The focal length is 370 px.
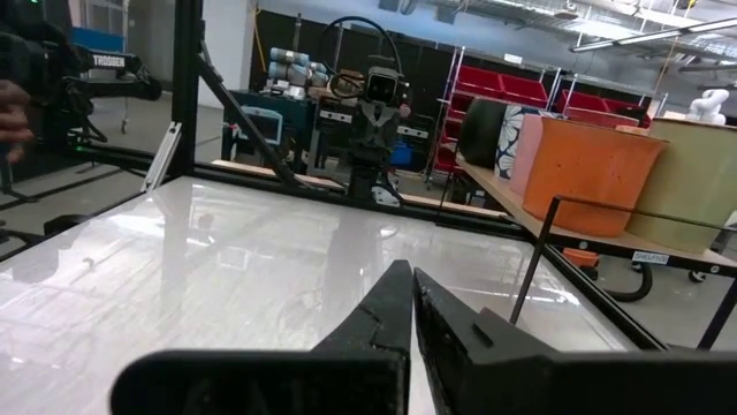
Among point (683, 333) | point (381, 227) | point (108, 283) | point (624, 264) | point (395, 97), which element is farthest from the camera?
point (624, 264)

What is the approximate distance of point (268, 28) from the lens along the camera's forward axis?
471.6 cm

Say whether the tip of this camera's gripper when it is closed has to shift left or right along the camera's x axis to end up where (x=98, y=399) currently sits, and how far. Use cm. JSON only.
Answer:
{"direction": "left", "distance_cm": 19.9}

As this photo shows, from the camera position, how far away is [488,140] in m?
0.598

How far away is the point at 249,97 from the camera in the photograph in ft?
8.889

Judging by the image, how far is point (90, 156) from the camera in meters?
0.734

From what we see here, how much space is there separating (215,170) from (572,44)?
5.287 metres

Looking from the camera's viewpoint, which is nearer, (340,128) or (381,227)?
(340,128)

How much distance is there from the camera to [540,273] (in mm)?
630

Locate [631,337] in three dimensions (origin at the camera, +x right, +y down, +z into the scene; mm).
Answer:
(337, 164, 476)

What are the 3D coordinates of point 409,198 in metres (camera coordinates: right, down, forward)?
(0.089, -0.025, 0.851)

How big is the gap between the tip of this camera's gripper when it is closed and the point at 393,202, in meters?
0.679

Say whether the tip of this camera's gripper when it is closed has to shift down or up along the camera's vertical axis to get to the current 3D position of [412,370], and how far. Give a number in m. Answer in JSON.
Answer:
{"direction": "down", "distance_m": 0.132}

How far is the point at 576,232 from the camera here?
0.354m

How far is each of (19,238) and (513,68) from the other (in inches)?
175.92

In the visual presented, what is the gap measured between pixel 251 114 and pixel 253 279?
8.136 feet

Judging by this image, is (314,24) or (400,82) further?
(314,24)

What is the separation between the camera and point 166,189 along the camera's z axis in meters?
0.656

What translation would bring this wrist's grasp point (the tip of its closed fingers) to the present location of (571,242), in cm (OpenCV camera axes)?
(17.5, 1.1, 23.2)

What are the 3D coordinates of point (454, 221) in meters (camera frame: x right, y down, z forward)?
(0.174, 0.025, 0.773)

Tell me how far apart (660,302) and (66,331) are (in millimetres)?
3371

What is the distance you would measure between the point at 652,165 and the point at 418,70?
439.3 cm

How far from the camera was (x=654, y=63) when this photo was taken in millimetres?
4632

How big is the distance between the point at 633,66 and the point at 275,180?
18.167ft

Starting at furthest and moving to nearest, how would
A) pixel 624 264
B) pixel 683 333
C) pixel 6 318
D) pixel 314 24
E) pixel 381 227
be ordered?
pixel 314 24 → pixel 624 264 → pixel 683 333 → pixel 381 227 → pixel 6 318

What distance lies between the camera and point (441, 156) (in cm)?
453.9
